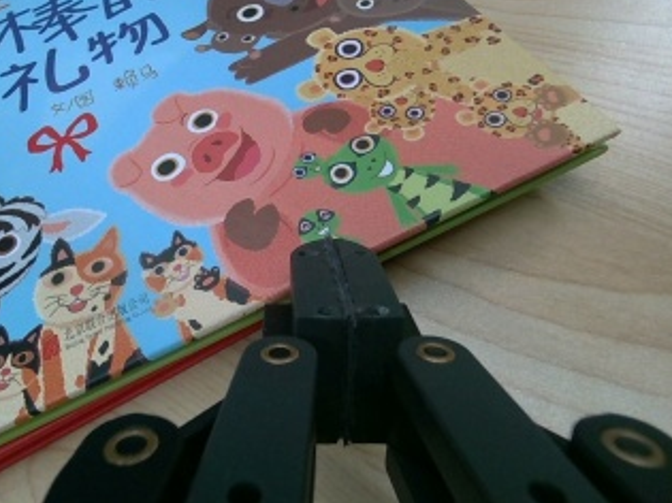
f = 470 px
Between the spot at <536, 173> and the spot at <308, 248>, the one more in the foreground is the spot at <308, 248>.
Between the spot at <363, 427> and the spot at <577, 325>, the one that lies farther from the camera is the spot at <577, 325>.
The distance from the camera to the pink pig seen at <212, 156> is 12.7 cm.
